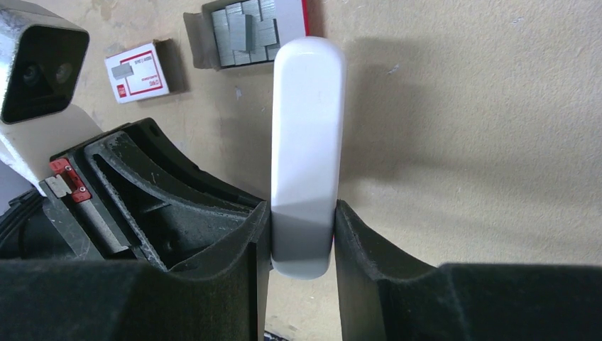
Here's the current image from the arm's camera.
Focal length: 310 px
* **depth order the white stapler located at <309, 136> vs the small red-and-white box located at <138, 71> - farther:** the small red-and-white box
* **the spot at <549, 236> depth from viewpoint:** 154 millimeters
* **more distant: the spot at <158, 26> or the spot at <583, 142>:** the spot at <158, 26>
* **nearer to lens (the spot at <176, 143> / the spot at <111, 187>):** the spot at <111, 187>
* **the spot at <461, 39>/the spot at <224, 63> farther from lens:** the spot at <224, 63>
* **the white stapler located at <309, 136> to the small red-and-white box located at <138, 71> dist:** 183 millimeters
